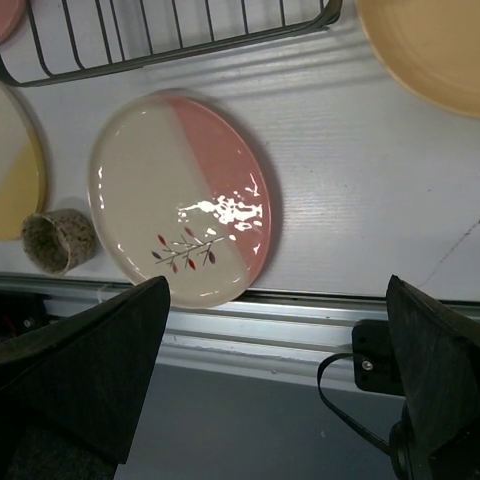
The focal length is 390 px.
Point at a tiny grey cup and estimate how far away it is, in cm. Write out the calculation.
Location: (65, 239)
Opposite edges: (23, 248), (95, 237)
Apparent span = sqrt((95 - 23)^2 + (248 - 237)^2) = 73 px
Physical span ≈ 8.0 cm
Depth = focal length * physical span / apparent span = 390 * 8.0 / 73 = 42.7 cm
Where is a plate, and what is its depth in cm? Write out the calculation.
Location: (178, 197)
Opposite edges: (140, 99), (217, 304)
Apparent span = sqrt((217 - 140)^2 + (304 - 99)^2) = 219 px
Physical span ≈ 20.9 cm
Depth = focal length * physical span / apparent span = 390 * 20.9 / 219 = 37.2 cm
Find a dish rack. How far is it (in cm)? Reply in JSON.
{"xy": [129, 40], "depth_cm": 35.3}
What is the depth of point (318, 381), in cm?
37.5
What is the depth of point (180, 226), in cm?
39.1
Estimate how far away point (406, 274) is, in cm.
33.1
